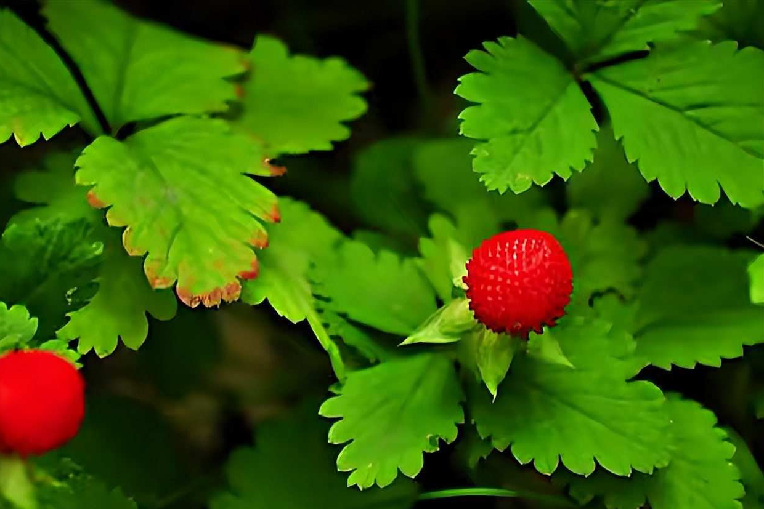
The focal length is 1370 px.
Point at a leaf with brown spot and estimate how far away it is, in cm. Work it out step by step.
Location: (185, 203)
Edge pixels: (106, 136), (251, 271)
Apparent size = √((251 − 106)² + (271 − 136)²) = 198 px
True size ≈ 2.4 cm
Distance from the camera = focal length × true size / apparent size = 1370 × 2.4 / 198 = 16.6 cm
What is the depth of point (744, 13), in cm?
18.6
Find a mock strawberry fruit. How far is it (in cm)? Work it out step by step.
Location: (518, 282)
Edge pixels: (475, 319), (560, 245)
Apparent size = √((560 − 475)² + (319 − 245)²) = 113 px
True size ≈ 1.3 cm
Distance from the camera = focal length × true size / apparent size = 1370 × 1.3 / 113 = 15.8 cm
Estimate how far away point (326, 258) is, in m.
0.176
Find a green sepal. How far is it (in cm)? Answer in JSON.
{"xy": [445, 324], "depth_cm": 16.4}
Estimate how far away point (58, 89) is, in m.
0.173
